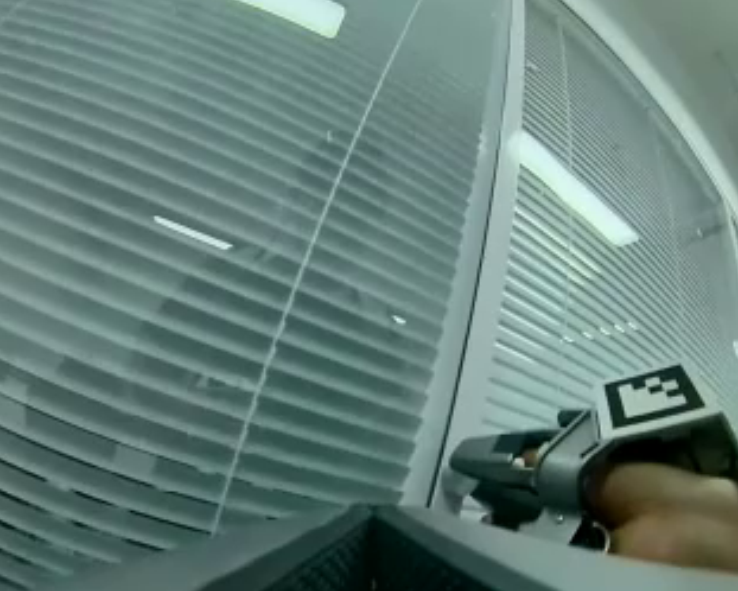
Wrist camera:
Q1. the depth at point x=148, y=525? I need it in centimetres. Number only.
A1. 20.1

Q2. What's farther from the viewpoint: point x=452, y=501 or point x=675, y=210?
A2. point x=675, y=210

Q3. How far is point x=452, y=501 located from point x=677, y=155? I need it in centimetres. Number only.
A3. 124.8

